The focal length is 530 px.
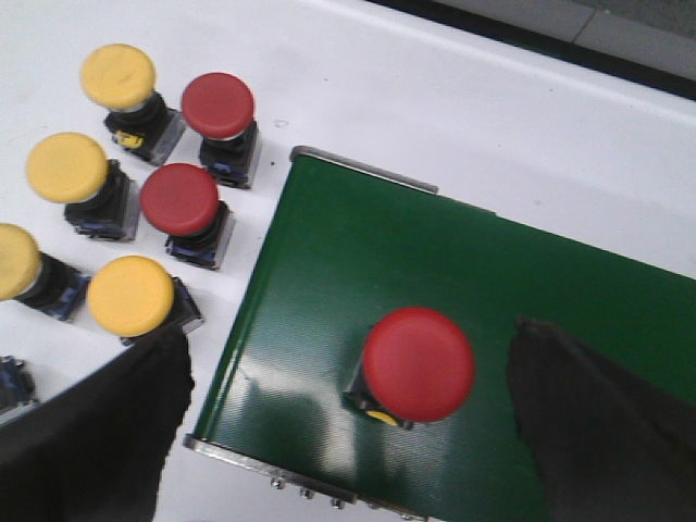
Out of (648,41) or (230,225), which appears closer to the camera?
(230,225)

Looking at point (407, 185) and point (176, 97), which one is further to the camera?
point (176, 97)

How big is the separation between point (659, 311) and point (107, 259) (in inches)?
12.27

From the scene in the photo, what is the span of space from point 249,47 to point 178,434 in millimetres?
330

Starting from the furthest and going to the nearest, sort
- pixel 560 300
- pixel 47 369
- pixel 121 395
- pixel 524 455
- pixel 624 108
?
pixel 624 108
pixel 47 369
pixel 560 300
pixel 524 455
pixel 121 395

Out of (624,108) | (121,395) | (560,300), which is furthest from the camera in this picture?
(624,108)

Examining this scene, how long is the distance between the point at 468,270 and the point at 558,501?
0.597 feet

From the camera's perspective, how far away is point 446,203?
283 mm

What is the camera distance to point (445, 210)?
0.925 feet

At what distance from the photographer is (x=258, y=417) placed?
244 millimetres

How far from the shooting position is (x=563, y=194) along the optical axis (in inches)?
14.55

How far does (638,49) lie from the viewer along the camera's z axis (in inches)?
14.90

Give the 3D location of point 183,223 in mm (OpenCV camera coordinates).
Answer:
(-81, -8, 262)

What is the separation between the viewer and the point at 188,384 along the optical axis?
0.11 m

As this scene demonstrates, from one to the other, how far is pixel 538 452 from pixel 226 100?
0.23 metres

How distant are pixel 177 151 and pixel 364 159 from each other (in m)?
0.12

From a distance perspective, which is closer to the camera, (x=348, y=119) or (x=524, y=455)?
(x=524, y=455)

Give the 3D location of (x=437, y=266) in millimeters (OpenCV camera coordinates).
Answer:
(45, 14, 273)

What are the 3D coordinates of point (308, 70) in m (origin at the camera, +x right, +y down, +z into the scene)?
(-0.029, -0.120, 0.381)

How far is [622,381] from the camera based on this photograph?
85 millimetres

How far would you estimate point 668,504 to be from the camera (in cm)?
6.4

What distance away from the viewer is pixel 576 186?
0.37m

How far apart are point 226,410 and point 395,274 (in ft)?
0.34
